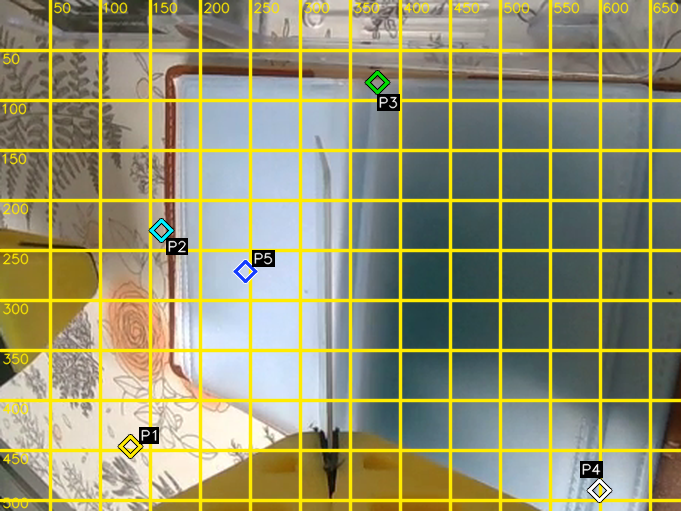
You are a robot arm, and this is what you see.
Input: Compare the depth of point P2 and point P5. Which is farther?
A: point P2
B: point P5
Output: A
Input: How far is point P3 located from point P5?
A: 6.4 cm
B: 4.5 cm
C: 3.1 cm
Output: A
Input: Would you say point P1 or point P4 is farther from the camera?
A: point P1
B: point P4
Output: A
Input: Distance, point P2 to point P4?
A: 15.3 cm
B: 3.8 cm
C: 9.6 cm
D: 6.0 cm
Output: A
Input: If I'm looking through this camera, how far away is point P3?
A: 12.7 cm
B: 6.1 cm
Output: A
